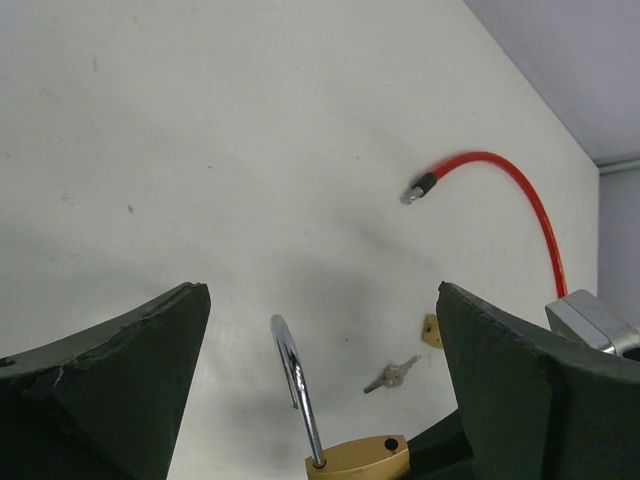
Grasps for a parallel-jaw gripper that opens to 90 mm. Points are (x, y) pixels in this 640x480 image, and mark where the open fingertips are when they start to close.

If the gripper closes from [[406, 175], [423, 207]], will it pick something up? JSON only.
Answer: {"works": true}

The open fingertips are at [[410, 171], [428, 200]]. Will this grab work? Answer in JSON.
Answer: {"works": true}

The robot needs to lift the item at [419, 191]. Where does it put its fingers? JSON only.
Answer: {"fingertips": [[407, 175], [424, 204]]}

